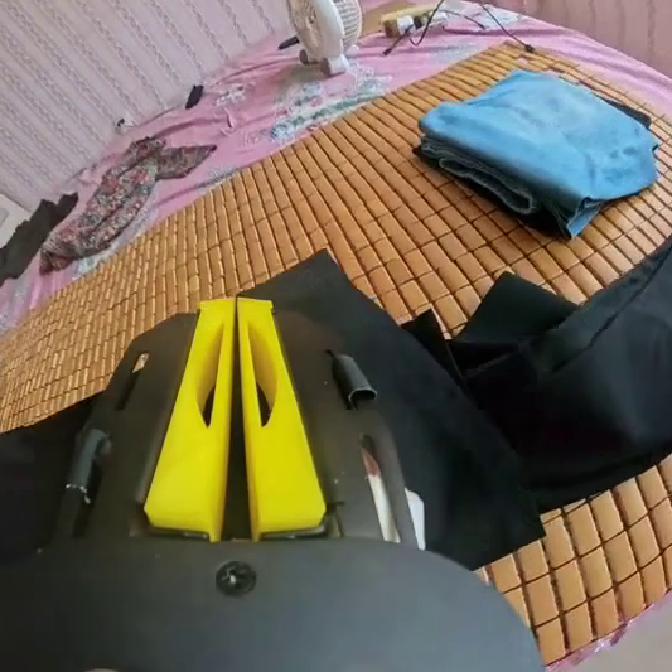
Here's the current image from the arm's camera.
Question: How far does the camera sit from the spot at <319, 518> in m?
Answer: 0.062 m

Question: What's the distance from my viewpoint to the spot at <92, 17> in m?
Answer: 0.791 m

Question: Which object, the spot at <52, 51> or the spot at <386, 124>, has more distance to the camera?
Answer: the spot at <52, 51>

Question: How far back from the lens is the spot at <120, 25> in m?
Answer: 0.874 m

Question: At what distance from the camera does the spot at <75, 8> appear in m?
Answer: 0.726 m

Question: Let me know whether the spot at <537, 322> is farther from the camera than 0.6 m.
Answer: no

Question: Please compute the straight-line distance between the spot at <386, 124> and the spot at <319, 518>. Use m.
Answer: 0.601 m

